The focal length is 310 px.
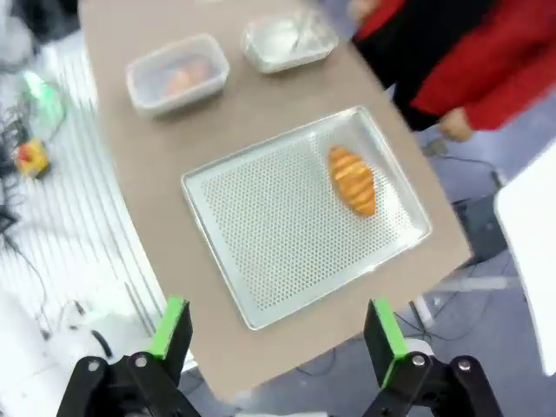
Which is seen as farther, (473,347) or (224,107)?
(473,347)

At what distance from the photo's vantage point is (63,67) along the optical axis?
0.732 m

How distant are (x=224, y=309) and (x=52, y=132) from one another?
67.0 centimetres

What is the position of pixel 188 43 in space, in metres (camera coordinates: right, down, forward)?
(-0.185, -0.353, 0.566)

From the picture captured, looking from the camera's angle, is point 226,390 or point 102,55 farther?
point 102,55

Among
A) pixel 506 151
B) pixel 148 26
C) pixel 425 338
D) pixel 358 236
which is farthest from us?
pixel 506 151

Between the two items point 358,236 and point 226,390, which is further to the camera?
point 358,236

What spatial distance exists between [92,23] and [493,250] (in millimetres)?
1621

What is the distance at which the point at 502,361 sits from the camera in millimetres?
1448

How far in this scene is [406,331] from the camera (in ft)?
4.647

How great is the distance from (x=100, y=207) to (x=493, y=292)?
193.7 centimetres

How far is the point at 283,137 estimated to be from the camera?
60.0 cm

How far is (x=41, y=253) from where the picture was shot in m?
0.623

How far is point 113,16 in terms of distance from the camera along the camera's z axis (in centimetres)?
63.7

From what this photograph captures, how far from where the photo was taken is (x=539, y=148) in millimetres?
1824

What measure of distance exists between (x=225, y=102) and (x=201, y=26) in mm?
240

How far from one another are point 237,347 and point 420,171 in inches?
19.97

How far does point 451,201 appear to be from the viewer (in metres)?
1.617

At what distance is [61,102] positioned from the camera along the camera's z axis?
2.307 ft

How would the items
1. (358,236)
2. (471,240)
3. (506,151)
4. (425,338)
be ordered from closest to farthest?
(358,236), (471,240), (425,338), (506,151)

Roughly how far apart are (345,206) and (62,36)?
1.988m

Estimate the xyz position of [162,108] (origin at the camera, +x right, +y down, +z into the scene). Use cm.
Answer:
(-21.5, -19.7, 53.7)

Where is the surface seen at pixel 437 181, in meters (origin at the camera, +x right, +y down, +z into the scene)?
(0.343, -0.073, 0.626)
